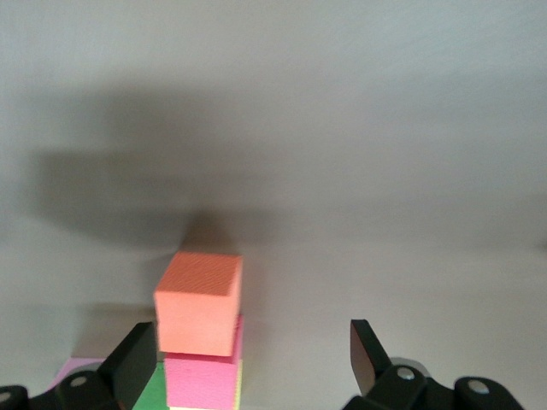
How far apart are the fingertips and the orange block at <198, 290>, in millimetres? 91mm
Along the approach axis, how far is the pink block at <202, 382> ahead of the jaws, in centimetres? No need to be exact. 9cm
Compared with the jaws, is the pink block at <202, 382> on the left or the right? left
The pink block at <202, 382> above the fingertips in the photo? no
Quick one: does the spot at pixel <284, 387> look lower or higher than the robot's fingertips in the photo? lower
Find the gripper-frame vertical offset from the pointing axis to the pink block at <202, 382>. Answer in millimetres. down 94mm
